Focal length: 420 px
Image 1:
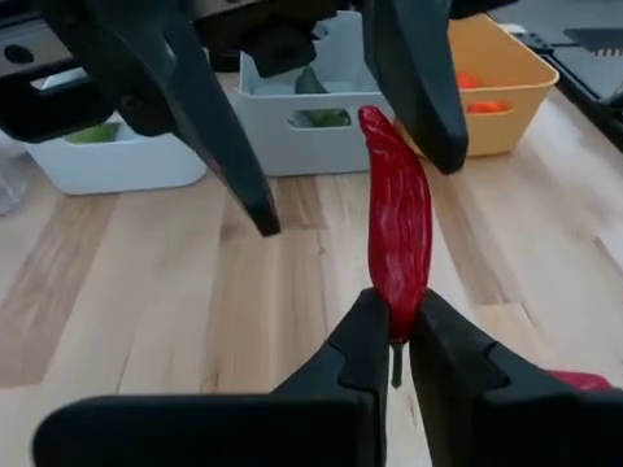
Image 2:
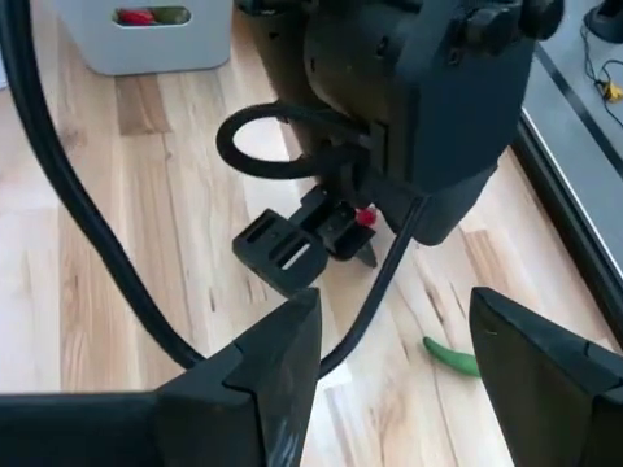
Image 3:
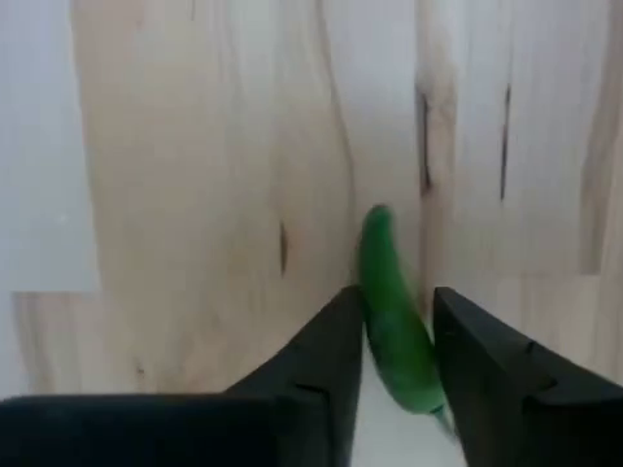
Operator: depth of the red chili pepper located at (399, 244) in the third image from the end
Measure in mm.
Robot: 95 mm.
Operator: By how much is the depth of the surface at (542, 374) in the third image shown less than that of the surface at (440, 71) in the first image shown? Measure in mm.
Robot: 27 mm.
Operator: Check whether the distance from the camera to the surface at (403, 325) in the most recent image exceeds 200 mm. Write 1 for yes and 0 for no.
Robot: 0
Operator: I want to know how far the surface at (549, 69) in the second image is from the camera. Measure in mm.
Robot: 1941 mm.
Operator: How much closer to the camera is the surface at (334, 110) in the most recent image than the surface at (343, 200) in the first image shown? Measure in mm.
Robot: 261 mm.
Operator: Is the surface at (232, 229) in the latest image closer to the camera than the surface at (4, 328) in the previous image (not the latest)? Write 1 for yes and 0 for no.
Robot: 1
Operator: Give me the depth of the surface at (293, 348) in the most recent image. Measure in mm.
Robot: 71 mm.
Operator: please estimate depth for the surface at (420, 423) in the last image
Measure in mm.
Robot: 115 mm.
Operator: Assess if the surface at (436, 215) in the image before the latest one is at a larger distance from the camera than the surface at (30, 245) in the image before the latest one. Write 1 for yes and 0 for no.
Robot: 0
